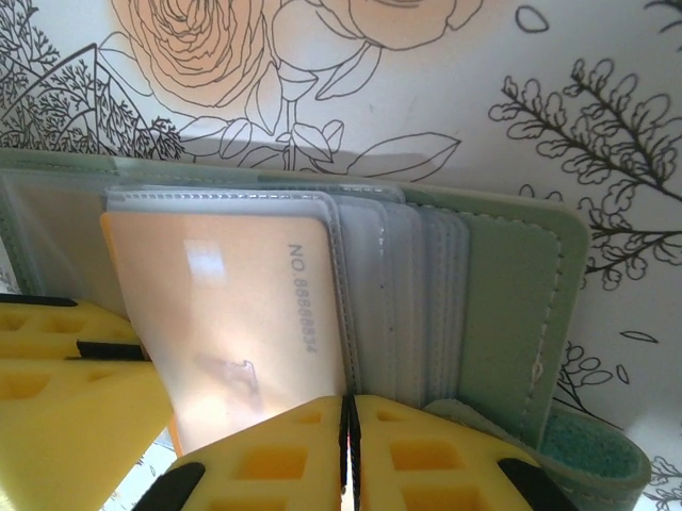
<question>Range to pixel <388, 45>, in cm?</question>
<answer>6.4 cm</answer>
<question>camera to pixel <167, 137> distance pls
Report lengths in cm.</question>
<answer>9.1 cm</answer>
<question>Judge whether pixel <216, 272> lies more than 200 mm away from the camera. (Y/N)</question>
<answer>N</answer>
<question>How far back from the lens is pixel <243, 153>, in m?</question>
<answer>0.084 m</answer>
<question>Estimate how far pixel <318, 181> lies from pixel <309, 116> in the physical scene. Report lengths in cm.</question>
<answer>1.2 cm</answer>
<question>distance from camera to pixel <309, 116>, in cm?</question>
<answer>7.5 cm</answer>
